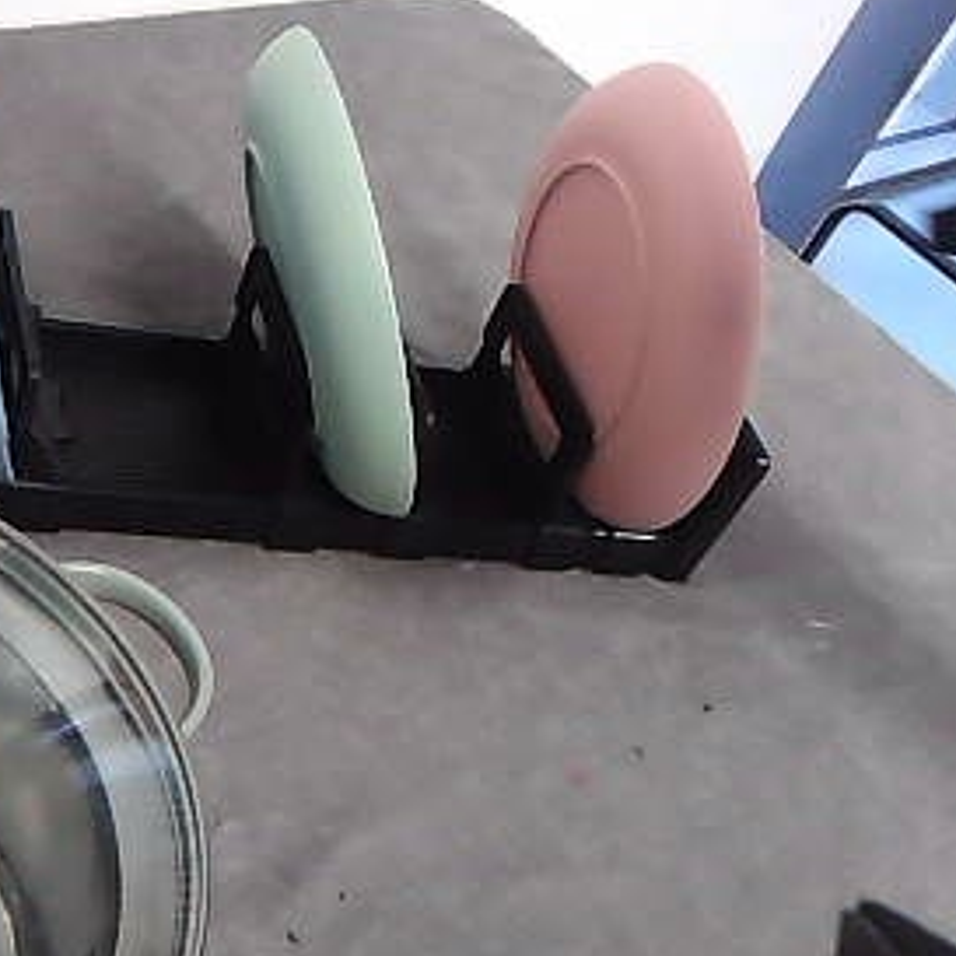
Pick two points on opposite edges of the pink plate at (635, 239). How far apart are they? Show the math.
Real size ≈ 19.3 cm
Opposite edges: (639, 68), (639, 527)
Apparent size = 527 - 68 = 459 px
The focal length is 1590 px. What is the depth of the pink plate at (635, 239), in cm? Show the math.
Distance from the camera = focal length × real size / apparent size = 1590 × 19.3 / 459 = 66.9 cm
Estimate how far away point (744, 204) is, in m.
0.606
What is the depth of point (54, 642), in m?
0.433
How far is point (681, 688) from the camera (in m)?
0.709
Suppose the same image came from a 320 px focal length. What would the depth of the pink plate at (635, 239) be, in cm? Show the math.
Distance from the camera = focal length × real size / apparent size = 320 × 19.3 / 459 = 13.5 cm
